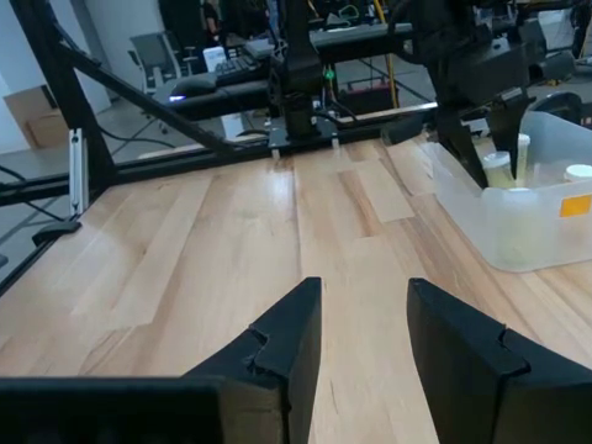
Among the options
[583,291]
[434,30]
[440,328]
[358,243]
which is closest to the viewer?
[440,328]

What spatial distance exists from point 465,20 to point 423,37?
0.123 feet

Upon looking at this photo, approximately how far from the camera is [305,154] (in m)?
0.715

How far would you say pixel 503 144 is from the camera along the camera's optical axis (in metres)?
0.366

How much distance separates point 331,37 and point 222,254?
890 millimetres

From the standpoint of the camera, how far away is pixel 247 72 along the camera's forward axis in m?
1.108

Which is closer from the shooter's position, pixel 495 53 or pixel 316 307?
pixel 316 307

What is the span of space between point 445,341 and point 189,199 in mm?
586

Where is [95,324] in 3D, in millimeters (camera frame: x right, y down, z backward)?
(-185, 96, -387)

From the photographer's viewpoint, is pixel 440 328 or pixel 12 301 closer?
pixel 440 328

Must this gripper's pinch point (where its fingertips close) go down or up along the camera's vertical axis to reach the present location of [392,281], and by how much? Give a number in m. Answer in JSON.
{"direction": "down", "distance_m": 0.035}

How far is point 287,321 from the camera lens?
7.8 cm

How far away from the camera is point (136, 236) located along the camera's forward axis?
1.780 ft

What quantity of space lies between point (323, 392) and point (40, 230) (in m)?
0.533

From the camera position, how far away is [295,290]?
97 mm

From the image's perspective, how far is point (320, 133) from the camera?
2.390ft

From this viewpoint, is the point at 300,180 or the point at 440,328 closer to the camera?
the point at 440,328

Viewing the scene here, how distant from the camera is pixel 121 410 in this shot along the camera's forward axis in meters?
0.036

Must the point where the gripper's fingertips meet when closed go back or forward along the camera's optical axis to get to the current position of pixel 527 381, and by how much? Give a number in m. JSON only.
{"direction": "back", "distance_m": 0.054}

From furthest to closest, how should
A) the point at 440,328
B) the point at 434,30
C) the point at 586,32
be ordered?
the point at 586,32 > the point at 434,30 > the point at 440,328

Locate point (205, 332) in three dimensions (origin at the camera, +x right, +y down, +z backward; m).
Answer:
(-0.076, 0.093, -0.345)

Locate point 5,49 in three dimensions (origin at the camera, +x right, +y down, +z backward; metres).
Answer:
(-2.652, -1.580, -3.905)

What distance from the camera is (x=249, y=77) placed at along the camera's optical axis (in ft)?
3.644

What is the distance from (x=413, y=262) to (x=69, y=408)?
0.363 m

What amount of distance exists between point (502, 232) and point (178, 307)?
29.7 centimetres

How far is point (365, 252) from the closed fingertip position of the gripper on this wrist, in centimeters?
30.1

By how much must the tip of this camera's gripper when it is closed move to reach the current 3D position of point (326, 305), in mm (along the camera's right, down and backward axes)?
(6, 53, -237)
